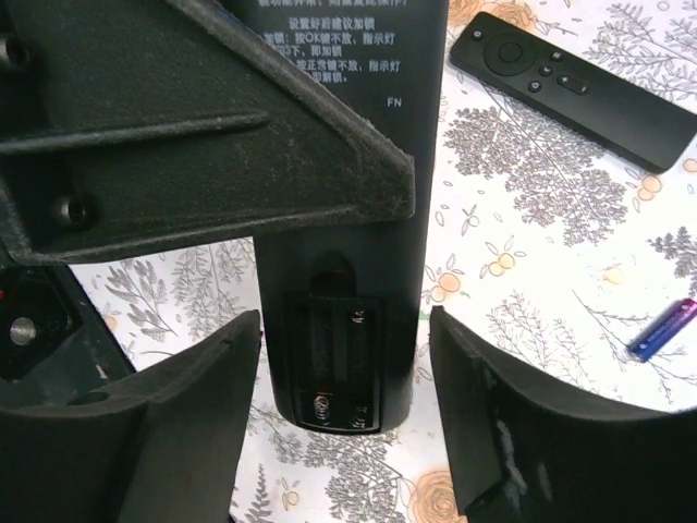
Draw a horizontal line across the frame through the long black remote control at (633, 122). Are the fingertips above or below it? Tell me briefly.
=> In the frame, the fingertips are below the long black remote control at (633, 122).
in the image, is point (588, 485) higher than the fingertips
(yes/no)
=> No.
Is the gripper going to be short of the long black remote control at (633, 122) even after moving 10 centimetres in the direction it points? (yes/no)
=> yes
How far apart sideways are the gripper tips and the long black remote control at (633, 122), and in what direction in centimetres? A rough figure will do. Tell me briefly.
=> 17 centimetres right, approximately.
